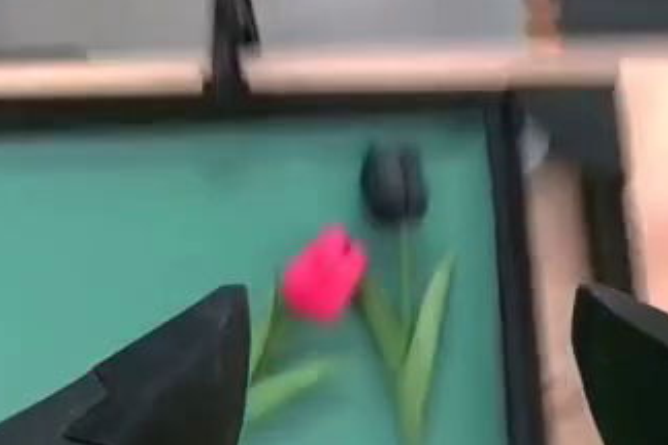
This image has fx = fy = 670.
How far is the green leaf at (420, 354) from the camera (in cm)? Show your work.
True size ≈ 8.5 cm
Edge pixels: (406, 426), (438, 266)
Size in the image = √((438 - 406)² + (426 - 266)²) = 163 px
Distance = focal length · true size / size in the image = 670 · 8.5 / 163 = 34.9 cm
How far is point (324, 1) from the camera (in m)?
1.337
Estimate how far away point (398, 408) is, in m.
0.350
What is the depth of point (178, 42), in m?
1.298
